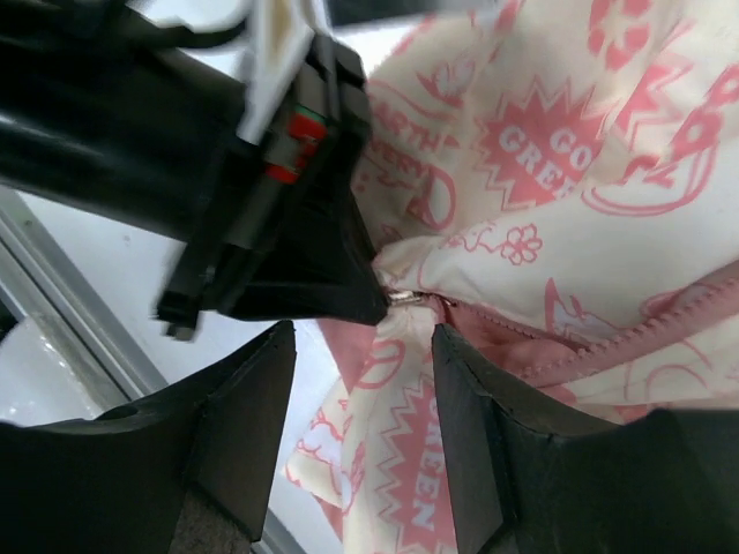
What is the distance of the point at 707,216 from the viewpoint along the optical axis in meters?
0.131

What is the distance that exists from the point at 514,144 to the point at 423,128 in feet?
0.134

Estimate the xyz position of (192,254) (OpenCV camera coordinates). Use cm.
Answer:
(-5.8, -0.6, 14.1)

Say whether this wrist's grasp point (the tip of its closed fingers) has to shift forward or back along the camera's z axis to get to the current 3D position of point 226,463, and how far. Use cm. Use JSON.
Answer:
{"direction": "back", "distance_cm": 6.6}

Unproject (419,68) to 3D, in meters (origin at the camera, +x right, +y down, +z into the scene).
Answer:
(0.016, -0.084, 0.185)

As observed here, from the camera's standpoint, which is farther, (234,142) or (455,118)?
(455,118)

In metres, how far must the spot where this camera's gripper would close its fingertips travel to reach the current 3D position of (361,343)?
0.092

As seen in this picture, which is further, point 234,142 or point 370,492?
point 370,492

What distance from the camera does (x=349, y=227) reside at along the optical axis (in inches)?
6.71

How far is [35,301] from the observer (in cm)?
31.2

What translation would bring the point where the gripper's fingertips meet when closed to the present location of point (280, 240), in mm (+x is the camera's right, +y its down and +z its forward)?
(-32, -32, 25)

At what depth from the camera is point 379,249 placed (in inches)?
8.72

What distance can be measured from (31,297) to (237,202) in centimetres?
27.6

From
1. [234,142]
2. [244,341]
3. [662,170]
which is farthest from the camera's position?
[244,341]

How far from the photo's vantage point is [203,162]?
0.131m

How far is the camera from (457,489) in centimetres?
9.8

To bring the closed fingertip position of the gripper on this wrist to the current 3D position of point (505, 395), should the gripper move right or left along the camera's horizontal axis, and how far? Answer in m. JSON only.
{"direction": "right", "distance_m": 0.030}

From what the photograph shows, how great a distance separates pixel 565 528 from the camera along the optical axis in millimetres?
50

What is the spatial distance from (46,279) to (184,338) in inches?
8.54

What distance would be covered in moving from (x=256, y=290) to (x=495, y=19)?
0.143 metres

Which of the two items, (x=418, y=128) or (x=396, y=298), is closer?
(x=418, y=128)

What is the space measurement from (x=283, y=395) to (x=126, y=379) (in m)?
0.219

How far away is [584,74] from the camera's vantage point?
0.173 m

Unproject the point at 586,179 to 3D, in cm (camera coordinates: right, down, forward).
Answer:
(8.4, -3.8, 18.4)

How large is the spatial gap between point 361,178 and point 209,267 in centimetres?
9.0

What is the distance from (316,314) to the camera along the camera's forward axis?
0.209 m

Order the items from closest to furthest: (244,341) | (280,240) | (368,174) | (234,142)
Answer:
(234,142)
(280,240)
(368,174)
(244,341)
